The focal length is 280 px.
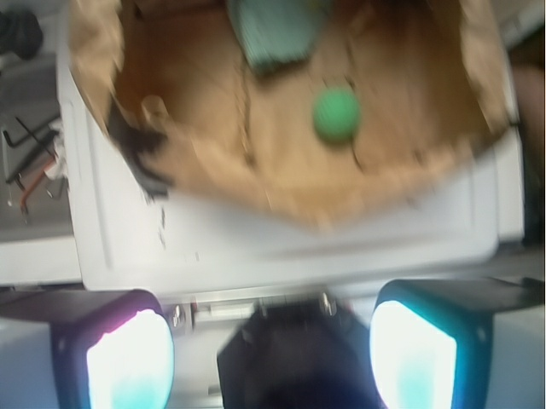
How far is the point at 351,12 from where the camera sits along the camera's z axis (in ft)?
0.751

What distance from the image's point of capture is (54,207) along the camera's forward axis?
27.0 centimetres

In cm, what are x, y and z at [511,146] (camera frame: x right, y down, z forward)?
(24.3, -6.0, 24.9)

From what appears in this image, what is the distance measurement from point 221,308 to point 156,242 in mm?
85

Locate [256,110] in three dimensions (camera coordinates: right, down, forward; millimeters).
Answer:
(-3, -81, 232)

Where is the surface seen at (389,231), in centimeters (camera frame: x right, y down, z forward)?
(11.8, 2.1, 25.3)

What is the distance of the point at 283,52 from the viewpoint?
228mm

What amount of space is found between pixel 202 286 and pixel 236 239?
54 millimetres

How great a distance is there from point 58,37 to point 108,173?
0.518ft

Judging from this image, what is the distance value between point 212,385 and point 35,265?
8.44 inches

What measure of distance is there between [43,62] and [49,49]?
0.015 meters

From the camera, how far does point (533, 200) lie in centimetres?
24.7

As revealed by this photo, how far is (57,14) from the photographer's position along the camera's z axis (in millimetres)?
263

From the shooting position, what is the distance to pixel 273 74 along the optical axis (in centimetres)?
23.3

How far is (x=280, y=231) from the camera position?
0.255 meters

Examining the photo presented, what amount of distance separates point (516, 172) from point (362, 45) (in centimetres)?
19.2

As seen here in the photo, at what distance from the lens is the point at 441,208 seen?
0.824ft

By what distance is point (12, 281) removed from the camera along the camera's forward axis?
0.893ft
